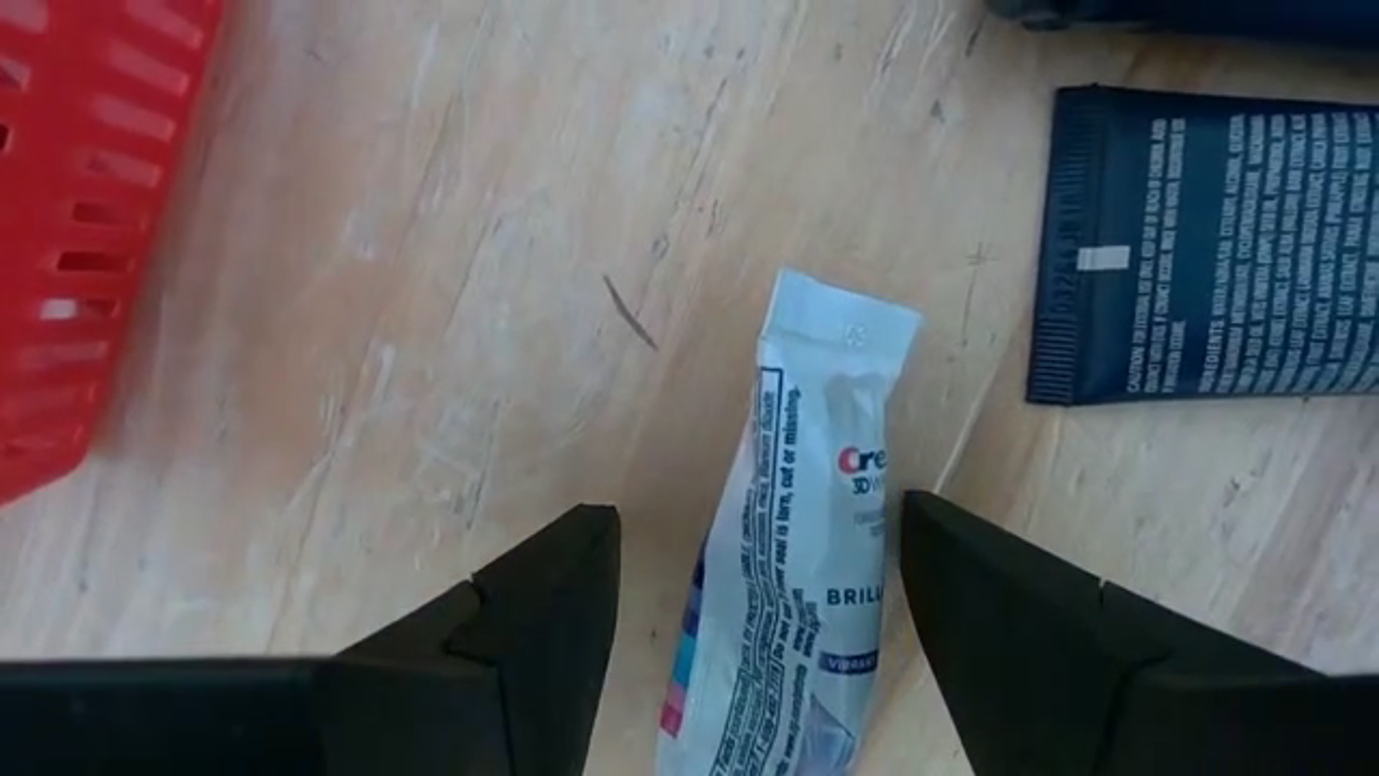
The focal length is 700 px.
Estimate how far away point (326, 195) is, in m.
0.099
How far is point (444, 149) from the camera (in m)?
0.097
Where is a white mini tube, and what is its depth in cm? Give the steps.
Location: (796, 542)
Edge pixels: (714, 520), (883, 561)
Size in pixels = sqrt((883 - 714)**2 + (561 - 520)**2) = 174 px
Physical size ~ 2.3 cm
Distance from the camera = focal length * physical size / size in pixels = 700 * 2.3 / 174 = 9.3 cm
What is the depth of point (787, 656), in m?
0.095
